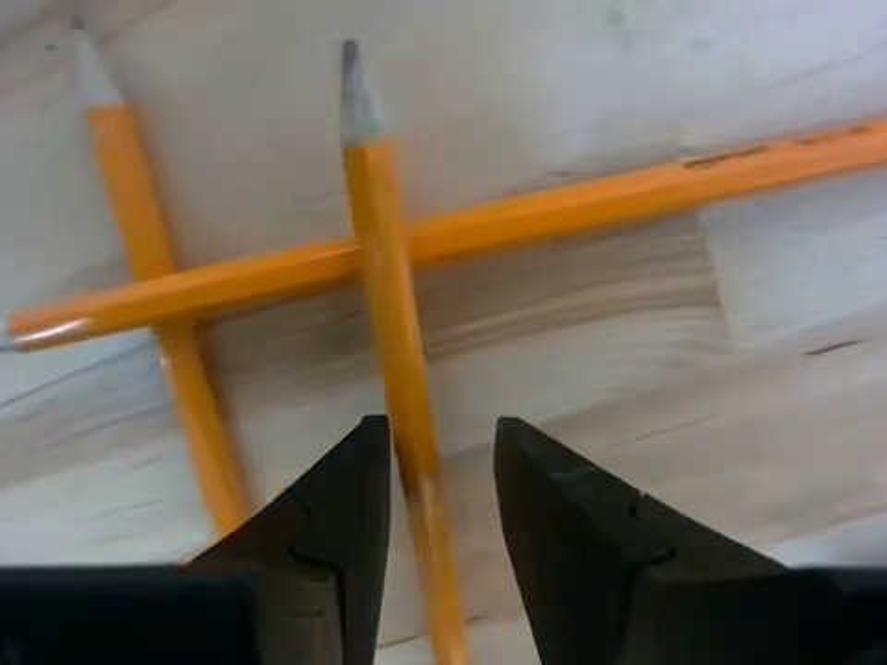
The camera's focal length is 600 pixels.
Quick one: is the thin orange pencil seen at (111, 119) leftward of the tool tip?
yes
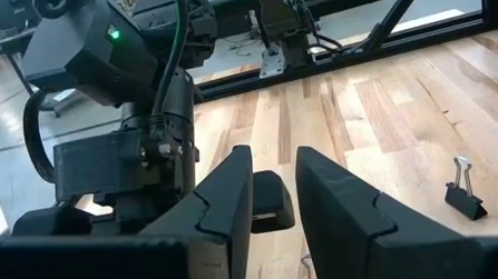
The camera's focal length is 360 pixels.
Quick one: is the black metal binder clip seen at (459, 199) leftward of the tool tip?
no
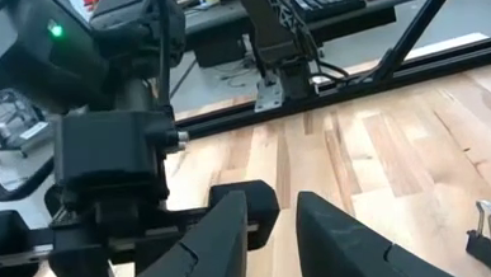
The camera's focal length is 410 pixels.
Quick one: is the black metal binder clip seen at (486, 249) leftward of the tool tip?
no
